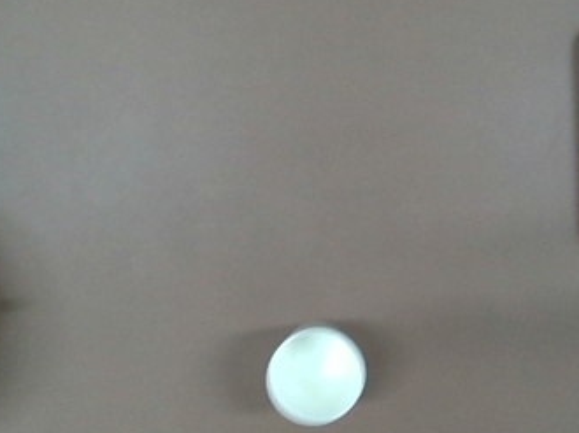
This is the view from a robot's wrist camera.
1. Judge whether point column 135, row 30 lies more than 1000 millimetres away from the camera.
no
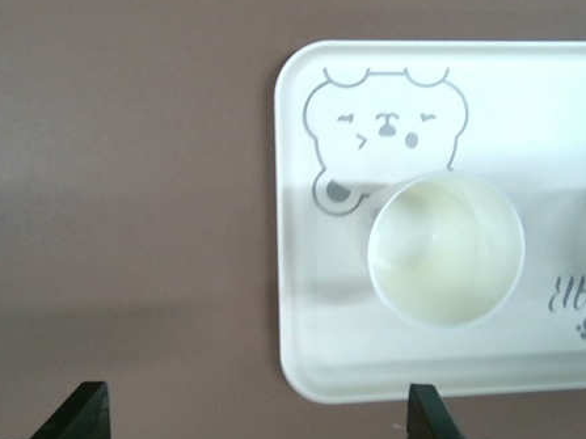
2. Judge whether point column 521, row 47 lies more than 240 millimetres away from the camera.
yes
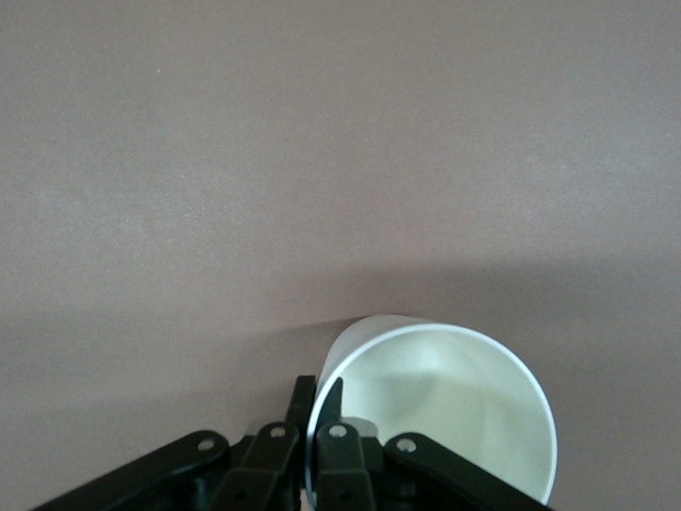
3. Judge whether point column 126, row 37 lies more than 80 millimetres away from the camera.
yes
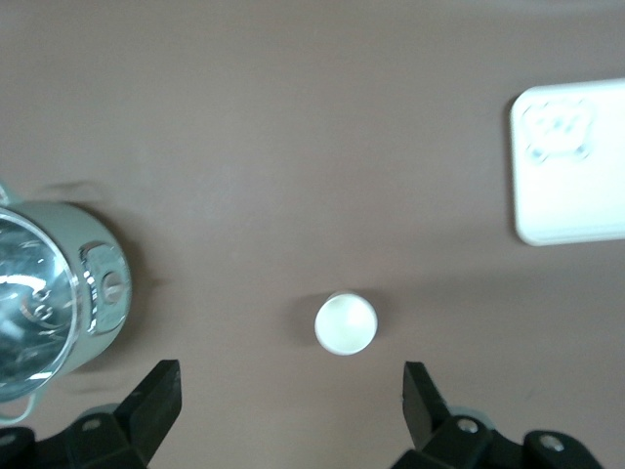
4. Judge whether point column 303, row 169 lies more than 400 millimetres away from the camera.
yes
